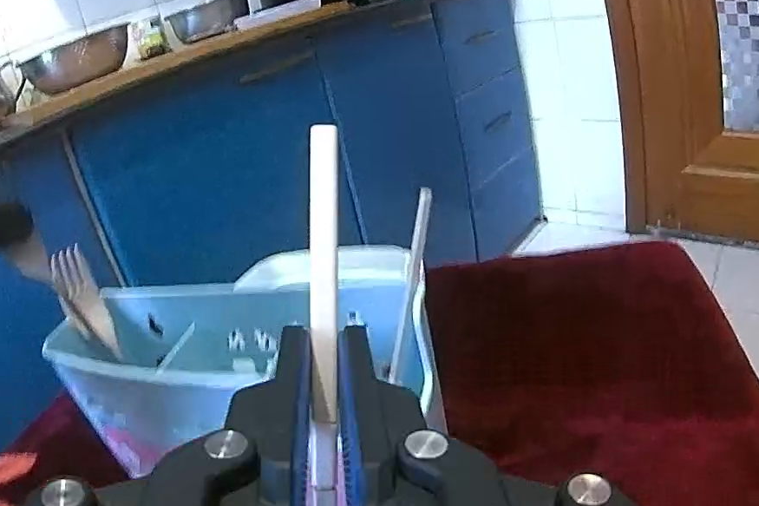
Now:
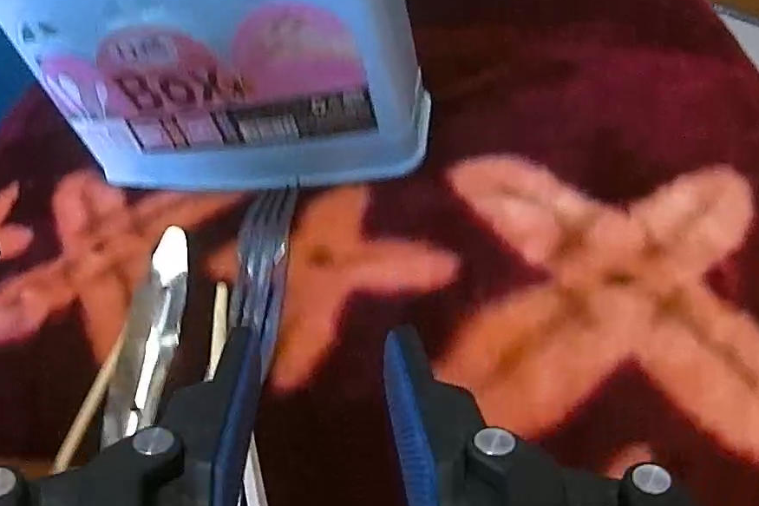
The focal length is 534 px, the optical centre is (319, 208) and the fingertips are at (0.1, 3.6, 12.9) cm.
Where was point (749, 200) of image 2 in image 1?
out of view
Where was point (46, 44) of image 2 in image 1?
[110, 416]
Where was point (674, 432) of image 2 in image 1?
out of view
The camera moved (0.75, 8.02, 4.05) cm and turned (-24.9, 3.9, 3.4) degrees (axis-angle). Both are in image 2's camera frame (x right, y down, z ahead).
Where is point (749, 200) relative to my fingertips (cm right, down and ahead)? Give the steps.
Same point in image 1: out of view, so can't triangulate
Estimated depth: about 17.3 cm
Right of the camera: about 18.4 cm
Down from the camera: about -0.3 cm
Offset = (right, down, depth) - fingertips = (18.4, -0.3, 17.3) - (0.1, 3.6, 12.9) = (18.3, -3.9, 4.4) cm
Between the fingers? no
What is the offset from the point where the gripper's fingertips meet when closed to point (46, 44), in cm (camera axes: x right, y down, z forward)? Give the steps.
Same point in image 1: (110, 416)
Lens distortion: too large to triangulate
Estimated depth: about 22.0 cm
Right of the camera: about -12.9 cm
Down from the camera: about -7.7 cm
Offset = (right, down, depth) - fingertips = (-12.9, -7.7, 22.0) - (0.1, 3.6, 12.9) = (-13.0, -11.3, 9.1) cm
Between the fingers? no
